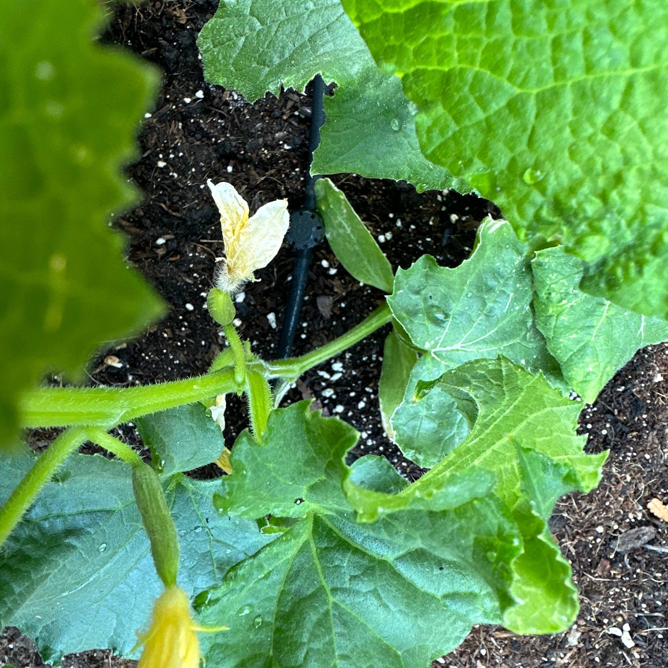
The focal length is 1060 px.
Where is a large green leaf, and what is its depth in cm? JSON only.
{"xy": [415, 546], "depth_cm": 32.4}
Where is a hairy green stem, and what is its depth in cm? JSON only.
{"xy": [173, 392], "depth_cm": 33.4}
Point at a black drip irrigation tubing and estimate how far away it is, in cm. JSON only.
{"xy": [304, 228], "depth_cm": 47.7}
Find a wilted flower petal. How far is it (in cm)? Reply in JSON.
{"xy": [246, 234], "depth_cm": 38.2}
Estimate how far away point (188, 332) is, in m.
0.498
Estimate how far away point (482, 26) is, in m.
0.279
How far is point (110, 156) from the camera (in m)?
0.192
